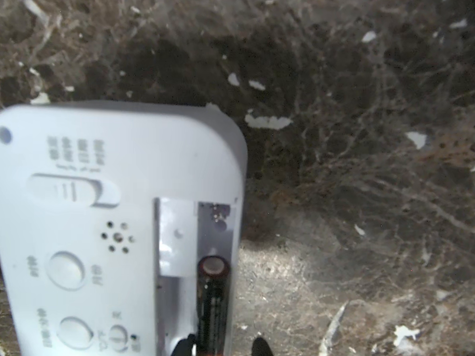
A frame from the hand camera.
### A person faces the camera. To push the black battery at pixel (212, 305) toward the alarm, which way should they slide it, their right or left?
Right

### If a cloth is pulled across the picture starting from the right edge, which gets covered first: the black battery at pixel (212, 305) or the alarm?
The black battery

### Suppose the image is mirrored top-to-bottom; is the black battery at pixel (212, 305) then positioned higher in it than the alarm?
Yes

